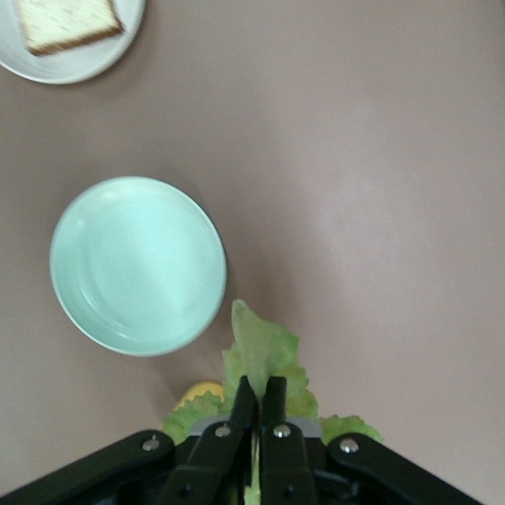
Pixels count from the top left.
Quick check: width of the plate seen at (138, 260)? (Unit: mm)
roughly 198 mm

